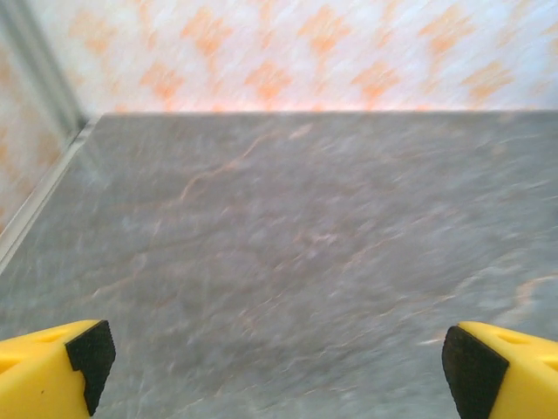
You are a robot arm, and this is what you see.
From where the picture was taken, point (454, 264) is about 300 millimetres away.
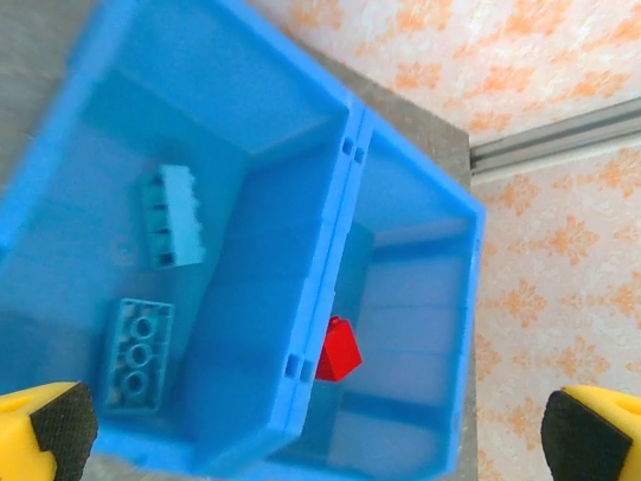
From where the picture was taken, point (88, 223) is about 284 millimetres away.
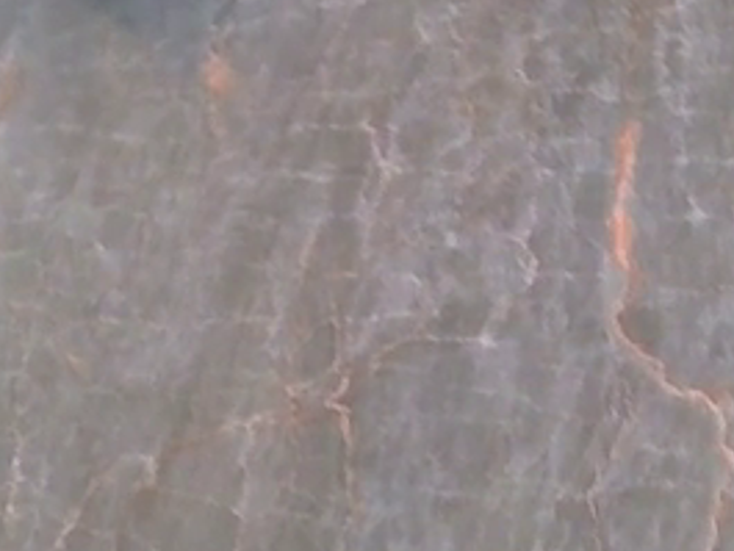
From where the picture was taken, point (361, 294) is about 372 millimetres away.
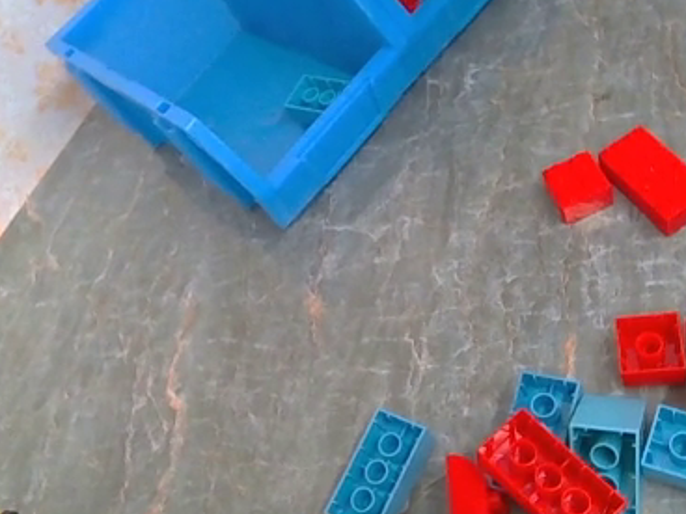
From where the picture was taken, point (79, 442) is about 507 millimetres away.
